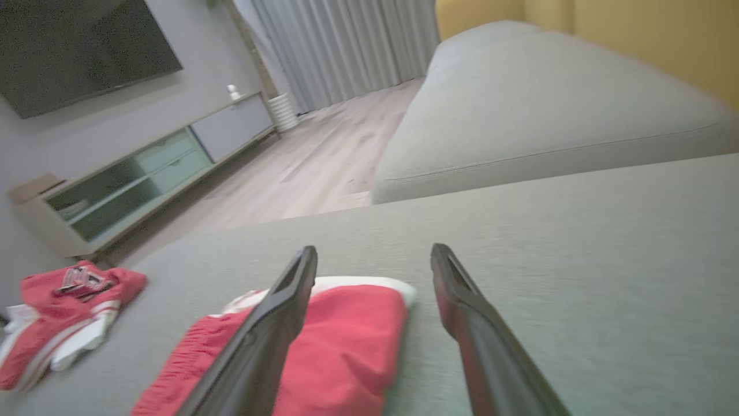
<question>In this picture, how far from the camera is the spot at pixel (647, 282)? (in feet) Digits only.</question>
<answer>0.5</answer>
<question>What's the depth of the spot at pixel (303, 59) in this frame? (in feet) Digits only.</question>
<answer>11.5</answer>
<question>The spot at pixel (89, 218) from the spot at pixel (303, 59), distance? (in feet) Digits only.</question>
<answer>9.5</answer>
